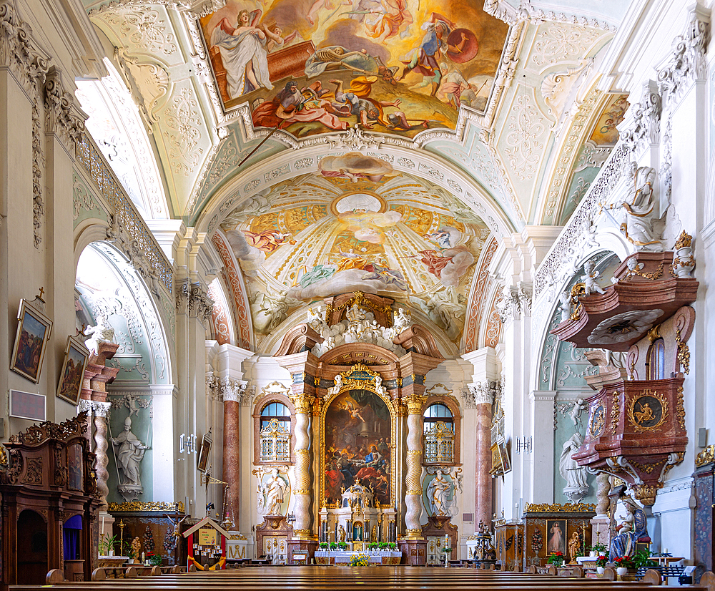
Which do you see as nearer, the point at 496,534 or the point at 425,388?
the point at 496,534

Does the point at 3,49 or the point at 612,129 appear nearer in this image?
the point at 3,49

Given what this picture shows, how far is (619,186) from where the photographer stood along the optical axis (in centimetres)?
1222

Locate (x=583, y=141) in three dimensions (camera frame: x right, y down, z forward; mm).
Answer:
(4547, -3096, 16375)

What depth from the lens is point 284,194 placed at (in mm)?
22422

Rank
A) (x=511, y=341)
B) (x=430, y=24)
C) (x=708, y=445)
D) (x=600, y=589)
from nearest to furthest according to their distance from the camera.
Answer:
1. (x=600, y=589)
2. (x=708, y=445)
3. (x=430, y=24)
4. (x=511, y=341)

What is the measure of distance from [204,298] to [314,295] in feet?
26.6

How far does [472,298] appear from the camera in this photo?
25859mm

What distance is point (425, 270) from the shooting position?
1013 inches

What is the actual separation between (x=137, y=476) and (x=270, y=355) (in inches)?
418

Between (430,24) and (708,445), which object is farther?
(430,24)

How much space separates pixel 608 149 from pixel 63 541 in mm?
12413

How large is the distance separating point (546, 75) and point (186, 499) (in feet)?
37.7

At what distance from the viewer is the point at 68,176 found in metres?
10.8

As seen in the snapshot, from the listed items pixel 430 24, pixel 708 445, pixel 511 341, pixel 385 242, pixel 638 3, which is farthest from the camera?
pixel 385 242

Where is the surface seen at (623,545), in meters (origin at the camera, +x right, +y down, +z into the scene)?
(3.25, 3.05, 9.96)

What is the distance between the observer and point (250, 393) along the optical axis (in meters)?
26.4

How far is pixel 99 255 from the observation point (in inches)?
571

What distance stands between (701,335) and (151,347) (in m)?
11.3

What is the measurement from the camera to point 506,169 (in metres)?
18.0

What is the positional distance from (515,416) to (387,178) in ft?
24.7

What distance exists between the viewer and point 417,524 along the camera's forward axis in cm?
2442

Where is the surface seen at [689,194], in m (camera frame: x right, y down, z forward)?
(3.75, -1.14, 9.20)
